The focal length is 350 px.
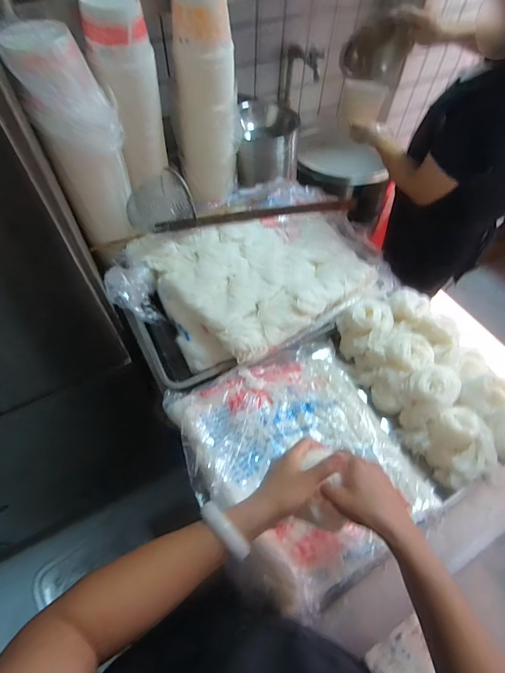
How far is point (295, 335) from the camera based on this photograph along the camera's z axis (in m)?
0.694

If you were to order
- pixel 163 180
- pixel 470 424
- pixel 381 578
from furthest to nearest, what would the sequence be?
pixel 163 180
pixel 470 424
pixel 381 578

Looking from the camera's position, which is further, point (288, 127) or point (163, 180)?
point (288, 127)

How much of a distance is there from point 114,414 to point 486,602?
4.842 ft

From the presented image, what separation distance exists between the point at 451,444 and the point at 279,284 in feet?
1.428

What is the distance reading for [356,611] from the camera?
53.4 cm

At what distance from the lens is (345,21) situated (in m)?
1.159

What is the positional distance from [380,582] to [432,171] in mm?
845

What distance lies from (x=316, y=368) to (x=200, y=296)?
277 mm

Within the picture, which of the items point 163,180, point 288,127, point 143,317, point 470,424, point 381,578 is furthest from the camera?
point 288,127

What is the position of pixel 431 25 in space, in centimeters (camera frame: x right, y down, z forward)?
(42.3, -73.5, 82.8)

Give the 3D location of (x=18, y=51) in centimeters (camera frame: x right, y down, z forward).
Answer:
(-35.4, -43.2, 53.1)

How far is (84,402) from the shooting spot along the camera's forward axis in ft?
3.243

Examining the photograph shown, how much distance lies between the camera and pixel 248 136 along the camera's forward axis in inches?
37.87

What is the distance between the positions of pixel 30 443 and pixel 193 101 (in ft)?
2.967

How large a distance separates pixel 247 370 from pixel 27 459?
0.671 metres

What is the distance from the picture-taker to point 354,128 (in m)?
0.983

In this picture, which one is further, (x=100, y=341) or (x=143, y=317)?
(x=100, y=341)

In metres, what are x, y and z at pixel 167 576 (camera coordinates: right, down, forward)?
(-0.086, 0.242, 0.355)

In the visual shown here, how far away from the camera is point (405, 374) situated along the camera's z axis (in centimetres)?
66.2

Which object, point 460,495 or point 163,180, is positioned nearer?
point 460,495

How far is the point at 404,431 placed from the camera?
2.202ft

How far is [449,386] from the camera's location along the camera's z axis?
2.107ft
